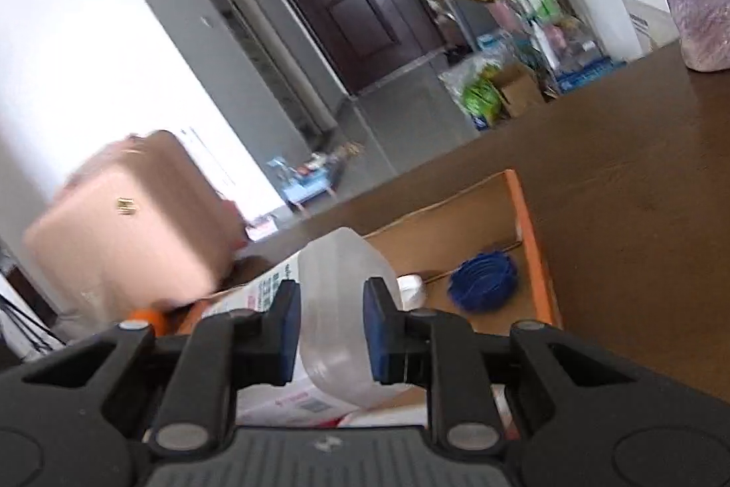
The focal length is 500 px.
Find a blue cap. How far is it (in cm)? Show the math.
Pixel: (485, 272)
Endpoints: (452, 301), (517, 266)
Apparent size = √((517 − 452)² + (301 − 266)²) = 74 px
True size ≈ 5.3 cm
Depth = focal length × true size / apparent size = 500 × 5.3 / 74 = 35.8 cm
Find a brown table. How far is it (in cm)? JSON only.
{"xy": [695, 228], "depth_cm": 27.1}
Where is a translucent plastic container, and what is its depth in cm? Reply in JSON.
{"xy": [336, 307], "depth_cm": 14.1}
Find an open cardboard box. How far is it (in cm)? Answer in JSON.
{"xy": [532, 248], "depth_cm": 26.7}
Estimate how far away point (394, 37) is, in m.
4.613
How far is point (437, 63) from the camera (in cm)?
433.6
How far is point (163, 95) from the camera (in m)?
2.856
